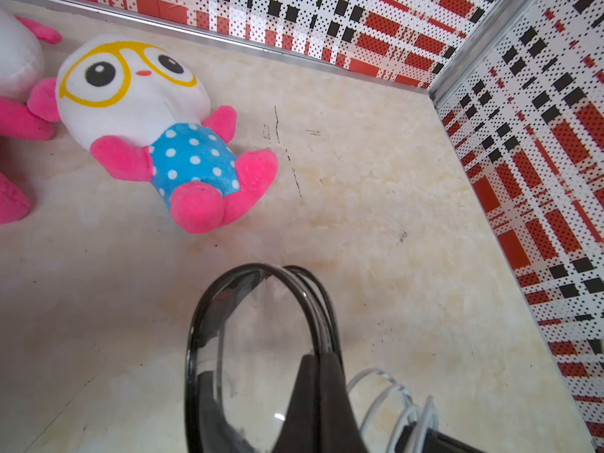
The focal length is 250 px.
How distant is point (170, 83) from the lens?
0.785 ft

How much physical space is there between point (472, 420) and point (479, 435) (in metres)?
0.014

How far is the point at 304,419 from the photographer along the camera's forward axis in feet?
0.214

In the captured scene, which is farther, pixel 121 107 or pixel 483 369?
pixel 483 369

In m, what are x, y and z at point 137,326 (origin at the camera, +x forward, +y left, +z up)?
(0.223, 0.137, -0.079)

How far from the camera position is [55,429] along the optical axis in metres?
0.187

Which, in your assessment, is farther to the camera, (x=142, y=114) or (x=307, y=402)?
(x=142, y=114)

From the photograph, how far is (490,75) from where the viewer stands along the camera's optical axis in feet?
1.620

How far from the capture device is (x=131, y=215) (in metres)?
0.258

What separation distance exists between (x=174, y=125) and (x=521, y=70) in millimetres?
589

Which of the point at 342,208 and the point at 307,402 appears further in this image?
the point at 342,208

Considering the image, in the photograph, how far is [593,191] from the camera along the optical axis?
1.183ft

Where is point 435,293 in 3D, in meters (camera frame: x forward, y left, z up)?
(0.336, -0.182, -0.085)

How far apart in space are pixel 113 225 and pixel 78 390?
0.409ft

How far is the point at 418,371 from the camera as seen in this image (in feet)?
0.931

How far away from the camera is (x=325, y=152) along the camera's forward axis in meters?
0.374

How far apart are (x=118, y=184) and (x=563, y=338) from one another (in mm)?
671
